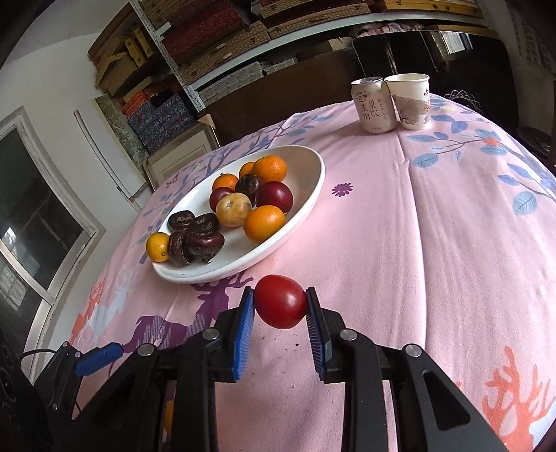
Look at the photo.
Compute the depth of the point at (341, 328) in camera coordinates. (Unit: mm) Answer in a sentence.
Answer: Seen from the camera, the point at (341, 328) lies at a depth of 84 mm.
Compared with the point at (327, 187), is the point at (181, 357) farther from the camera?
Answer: No.
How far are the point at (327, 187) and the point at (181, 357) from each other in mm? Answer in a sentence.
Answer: The vector from the point at (327, 187) to the point at (181, 357) has a length of 239 mm.
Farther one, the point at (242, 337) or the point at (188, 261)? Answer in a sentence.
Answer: Of the two, the point at (242, 337) and the point at (188, 261), the farther is the point at (188, 261).
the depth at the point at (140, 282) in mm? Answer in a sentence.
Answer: The distance from the camera to the point at (140, 282) comes out to 302 mm.
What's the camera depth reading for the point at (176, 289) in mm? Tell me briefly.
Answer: The point at (176, 289) is at a depth of 246 mm.
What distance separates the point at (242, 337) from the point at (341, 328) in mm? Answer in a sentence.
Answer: The distance of the point at (242, 337) from the point at (341, 328) is about 42 mm.
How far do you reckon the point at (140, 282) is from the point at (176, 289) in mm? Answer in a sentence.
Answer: Measured point to point, the point at (140, 282) and the point at (176, 289) are 115 mm apart.
